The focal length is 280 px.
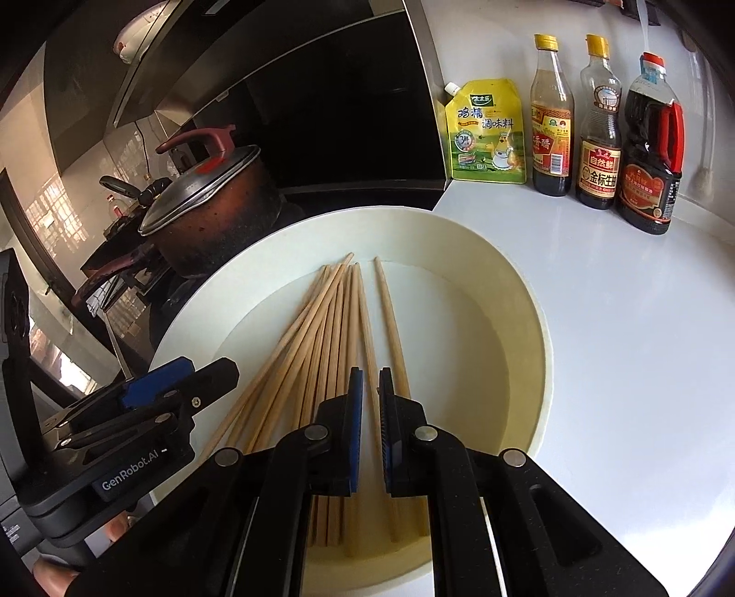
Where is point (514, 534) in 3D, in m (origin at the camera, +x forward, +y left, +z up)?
(0.044, -0.034, -0.052)

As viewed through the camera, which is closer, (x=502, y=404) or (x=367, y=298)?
(x=502, y=404)

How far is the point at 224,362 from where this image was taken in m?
0.139

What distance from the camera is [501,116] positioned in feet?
1.048

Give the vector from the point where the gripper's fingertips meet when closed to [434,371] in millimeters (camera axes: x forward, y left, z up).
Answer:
(58, -43, -3)

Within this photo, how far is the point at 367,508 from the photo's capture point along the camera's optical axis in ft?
0.444

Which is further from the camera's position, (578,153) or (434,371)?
(578,153)

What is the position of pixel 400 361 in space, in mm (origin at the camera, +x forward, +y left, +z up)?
(195, -22, -34)

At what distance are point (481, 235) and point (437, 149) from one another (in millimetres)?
273

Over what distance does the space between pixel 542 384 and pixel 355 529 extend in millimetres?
126

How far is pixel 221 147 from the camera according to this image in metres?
0.296

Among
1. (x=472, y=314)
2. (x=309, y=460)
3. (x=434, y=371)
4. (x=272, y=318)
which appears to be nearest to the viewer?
(x=309, y=460)

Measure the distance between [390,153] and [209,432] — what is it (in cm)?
45.5

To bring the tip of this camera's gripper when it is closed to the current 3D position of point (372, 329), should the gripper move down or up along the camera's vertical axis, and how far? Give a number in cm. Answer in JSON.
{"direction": "up", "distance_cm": 2.3}

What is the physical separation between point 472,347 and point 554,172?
12.37 inches

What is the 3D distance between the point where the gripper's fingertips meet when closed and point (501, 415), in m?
0.089

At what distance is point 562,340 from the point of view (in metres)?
0.196

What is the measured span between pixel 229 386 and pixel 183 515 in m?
0.101

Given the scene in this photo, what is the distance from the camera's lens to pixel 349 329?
0.224 metres

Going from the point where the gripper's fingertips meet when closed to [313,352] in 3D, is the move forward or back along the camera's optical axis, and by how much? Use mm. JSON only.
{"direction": "forward", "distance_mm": 87}

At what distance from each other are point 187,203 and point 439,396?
292 mm

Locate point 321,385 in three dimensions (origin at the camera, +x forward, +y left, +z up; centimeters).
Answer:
(19.5, 3.4, -5.2)

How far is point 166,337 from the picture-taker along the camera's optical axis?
0.681ft

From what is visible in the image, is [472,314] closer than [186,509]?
No

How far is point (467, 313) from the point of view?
0.211 m

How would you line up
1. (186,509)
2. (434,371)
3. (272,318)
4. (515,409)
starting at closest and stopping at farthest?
(186,509)
(515,409)
(434,371)
(272,318)

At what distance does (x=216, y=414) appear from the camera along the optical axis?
206 millimetres
